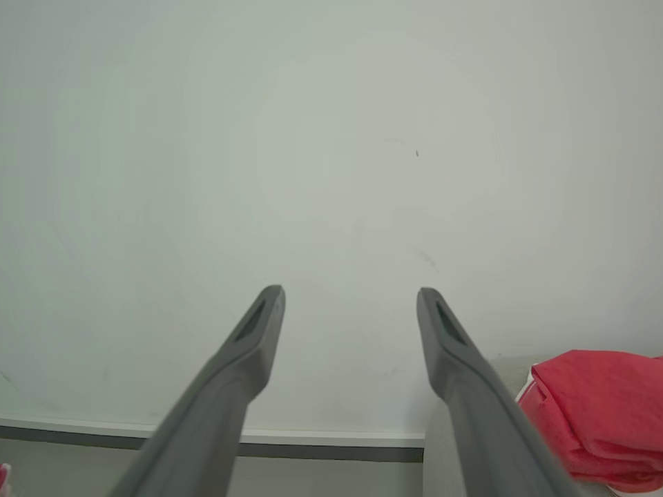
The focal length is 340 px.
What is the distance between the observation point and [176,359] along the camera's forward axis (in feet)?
2.15

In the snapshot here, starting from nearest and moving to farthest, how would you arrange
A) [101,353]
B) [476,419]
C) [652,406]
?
[476,419]
[652,406]
[101,353]

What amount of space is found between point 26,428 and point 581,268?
1183 millimetres

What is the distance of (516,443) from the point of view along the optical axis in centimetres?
5.7

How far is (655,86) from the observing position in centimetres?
41.3

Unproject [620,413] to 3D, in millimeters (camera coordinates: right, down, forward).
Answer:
(206, 117, 212)

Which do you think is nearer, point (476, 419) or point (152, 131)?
point (476, 419)

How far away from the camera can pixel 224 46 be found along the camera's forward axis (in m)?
0.49

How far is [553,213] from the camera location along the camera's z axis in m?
0.48

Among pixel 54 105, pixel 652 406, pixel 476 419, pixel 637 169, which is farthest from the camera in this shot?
pixel 54 105

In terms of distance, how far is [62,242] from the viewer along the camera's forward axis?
0.62 m

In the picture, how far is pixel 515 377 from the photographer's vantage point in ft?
1.23

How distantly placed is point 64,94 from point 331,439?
2.449ft

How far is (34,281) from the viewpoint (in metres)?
0.65

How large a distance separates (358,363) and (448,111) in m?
0.44

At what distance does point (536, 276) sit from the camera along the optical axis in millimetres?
510

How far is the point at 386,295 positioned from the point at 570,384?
1.062 feet

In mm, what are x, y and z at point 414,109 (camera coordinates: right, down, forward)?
(115, -191, 473)

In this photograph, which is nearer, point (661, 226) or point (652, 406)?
point (652, 406)

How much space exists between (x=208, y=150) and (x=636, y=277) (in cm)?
69.1

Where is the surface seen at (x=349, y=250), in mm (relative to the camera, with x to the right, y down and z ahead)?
(28, 4, 545)

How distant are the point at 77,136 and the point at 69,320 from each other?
1.144ft

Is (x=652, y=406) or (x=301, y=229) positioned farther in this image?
(x=301, y=229)
